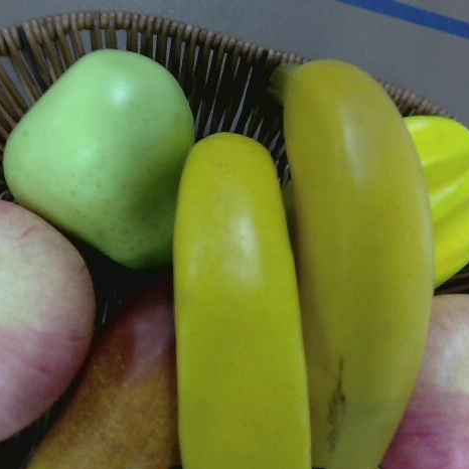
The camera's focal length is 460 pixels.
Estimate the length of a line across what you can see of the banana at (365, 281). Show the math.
Physical size ≈ 10.9 cm
Endpoints: (341, 62), (384, 453)
Size in the image = √((384 - 341)² + (453 - 62)²) = 393 px
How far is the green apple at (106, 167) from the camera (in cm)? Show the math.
Physical size ≈ 6.9 cm
Endpoints: (69, 233), (163, 68)
Size in the image = √((163 - 69)² + (233 - 68)²) = 190 px
Distance from the camera = focal length · physical size / size in the image = 460 · 6.9 / 190 = 16.7 cm
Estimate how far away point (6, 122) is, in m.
0.201
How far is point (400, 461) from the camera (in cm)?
15.8
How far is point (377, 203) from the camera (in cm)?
10.8
